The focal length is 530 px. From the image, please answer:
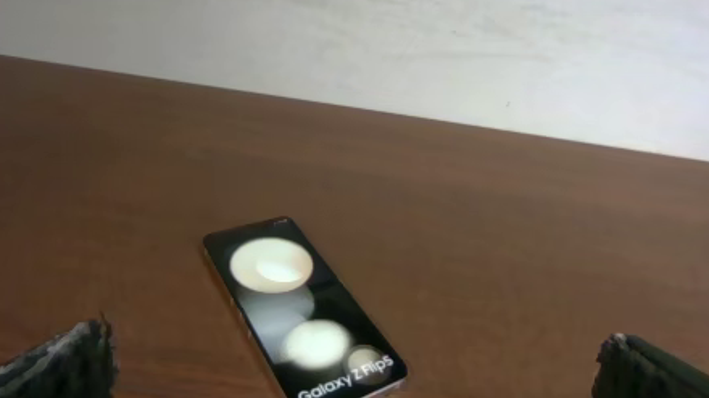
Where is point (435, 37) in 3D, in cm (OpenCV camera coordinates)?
(9.0, -17.9, 57.0)

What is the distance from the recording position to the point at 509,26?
55.6 cm

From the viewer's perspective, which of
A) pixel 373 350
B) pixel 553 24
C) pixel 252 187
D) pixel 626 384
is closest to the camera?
pixel 626 384

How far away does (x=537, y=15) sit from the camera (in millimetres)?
547

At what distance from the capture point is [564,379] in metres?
0.319

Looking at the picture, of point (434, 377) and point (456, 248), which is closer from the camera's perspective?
point (434, 377)

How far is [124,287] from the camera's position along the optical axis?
340mm

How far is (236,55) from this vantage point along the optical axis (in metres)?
0.601

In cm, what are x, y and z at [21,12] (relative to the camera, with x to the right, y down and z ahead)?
(-38.2, -21.5, 59.5)

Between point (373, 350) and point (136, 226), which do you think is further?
point (136, 226)

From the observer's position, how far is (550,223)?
1.519 ft

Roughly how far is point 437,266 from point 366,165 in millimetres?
151

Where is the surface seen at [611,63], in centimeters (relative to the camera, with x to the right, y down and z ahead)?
(28.6, -15.1, 56.6)

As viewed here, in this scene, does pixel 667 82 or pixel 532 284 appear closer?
pixel 532 284

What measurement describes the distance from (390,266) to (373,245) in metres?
0.026

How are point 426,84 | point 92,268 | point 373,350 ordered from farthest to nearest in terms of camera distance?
point 426,84 > point 92,268 > point 373,350

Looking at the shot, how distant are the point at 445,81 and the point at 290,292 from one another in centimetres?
34.8

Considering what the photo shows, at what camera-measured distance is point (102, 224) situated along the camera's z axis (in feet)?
1.277

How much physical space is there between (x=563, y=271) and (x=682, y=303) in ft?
0.292

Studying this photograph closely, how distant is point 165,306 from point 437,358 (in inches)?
6.73

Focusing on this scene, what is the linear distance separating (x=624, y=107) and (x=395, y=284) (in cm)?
39.6

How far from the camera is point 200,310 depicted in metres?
0.331

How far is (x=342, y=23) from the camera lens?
570 mm
